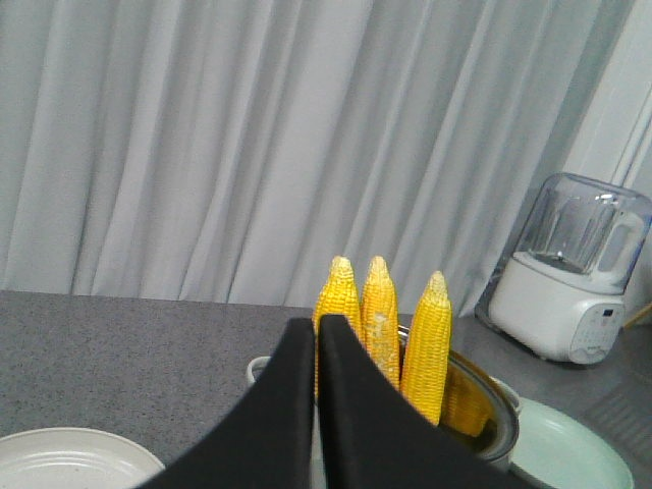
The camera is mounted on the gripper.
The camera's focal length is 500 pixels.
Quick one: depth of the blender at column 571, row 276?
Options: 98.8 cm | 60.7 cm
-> 98.8 cm
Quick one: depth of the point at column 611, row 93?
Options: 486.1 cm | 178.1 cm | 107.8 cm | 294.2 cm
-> 107.8 cm
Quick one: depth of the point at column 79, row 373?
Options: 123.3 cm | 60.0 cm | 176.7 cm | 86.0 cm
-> 60.0 cm
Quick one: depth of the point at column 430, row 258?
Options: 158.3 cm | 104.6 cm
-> 104.6 cm
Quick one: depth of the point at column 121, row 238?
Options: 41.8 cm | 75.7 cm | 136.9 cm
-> 75.7 cm
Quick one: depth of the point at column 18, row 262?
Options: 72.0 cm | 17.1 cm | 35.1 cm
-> 72.0 cm
